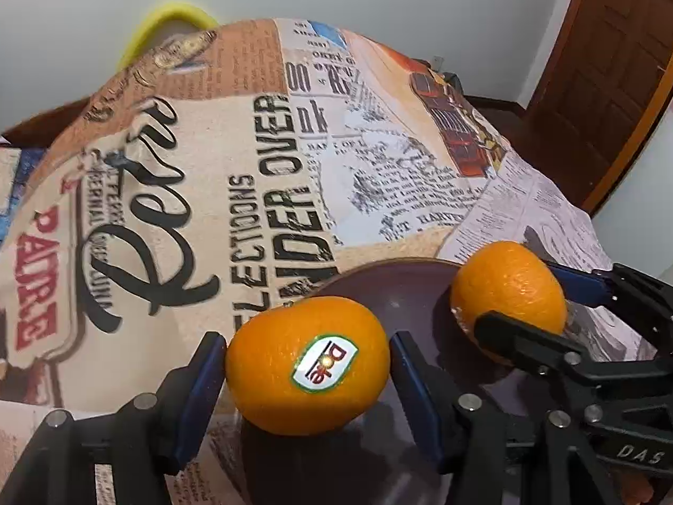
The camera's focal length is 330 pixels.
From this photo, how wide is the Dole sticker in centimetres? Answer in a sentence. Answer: The Dole sticker has a width of 1.4 centimetres.
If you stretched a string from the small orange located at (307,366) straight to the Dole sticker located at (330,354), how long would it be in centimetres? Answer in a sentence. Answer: The small orange located at (307,366) and the Dole sticker located at (330,354) sit about 0.8 centimetres from each other.
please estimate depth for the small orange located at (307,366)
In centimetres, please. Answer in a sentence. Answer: Seen from the camera, the small orange located at (307,366) lies at a depth of 9.2 centimetres.
